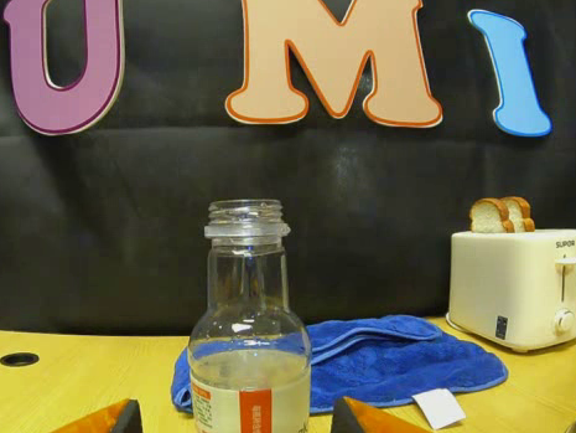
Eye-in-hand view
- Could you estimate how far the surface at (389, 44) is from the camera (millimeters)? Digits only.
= 557
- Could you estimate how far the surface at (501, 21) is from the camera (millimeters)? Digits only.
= 618
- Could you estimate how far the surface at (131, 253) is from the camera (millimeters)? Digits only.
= 514
